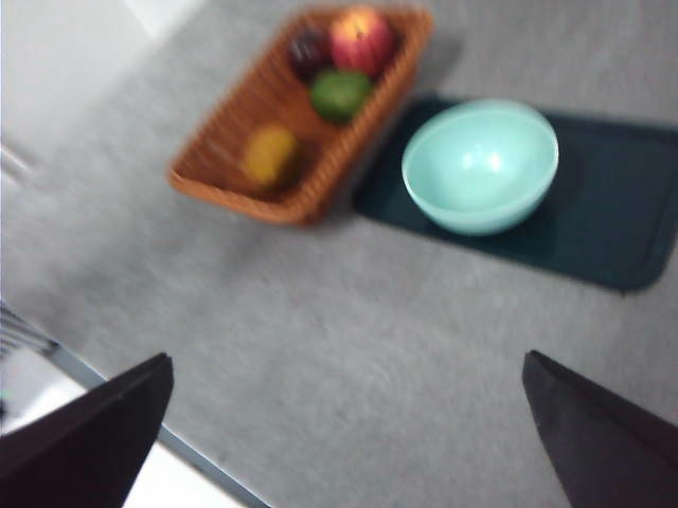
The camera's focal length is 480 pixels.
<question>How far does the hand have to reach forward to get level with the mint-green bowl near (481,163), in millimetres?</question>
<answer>Approximately 324 mm.</answer>
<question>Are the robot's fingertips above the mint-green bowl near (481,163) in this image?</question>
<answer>No.</answer>
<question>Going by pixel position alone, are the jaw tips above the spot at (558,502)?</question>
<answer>Yes.</answer>
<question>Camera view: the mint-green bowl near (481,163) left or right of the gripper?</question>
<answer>Right.</answer>
